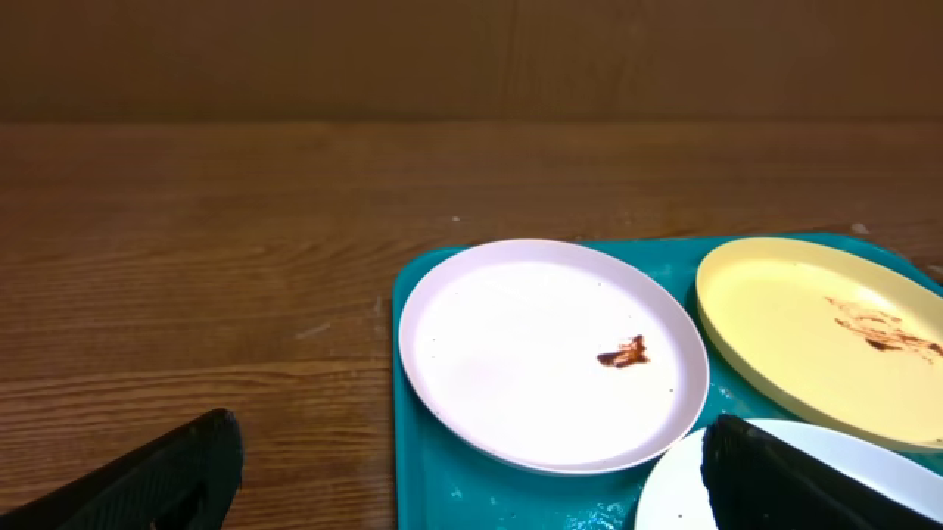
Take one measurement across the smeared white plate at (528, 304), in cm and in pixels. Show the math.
Actual size ≈ 18.5 cm
Edges: (401, 319), (704, 394)
Size in the image = √((704 - 401)² + (394 - 319)²) = 312 px
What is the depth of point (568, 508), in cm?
23.4
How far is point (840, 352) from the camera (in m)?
0.321
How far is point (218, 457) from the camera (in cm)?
8.7
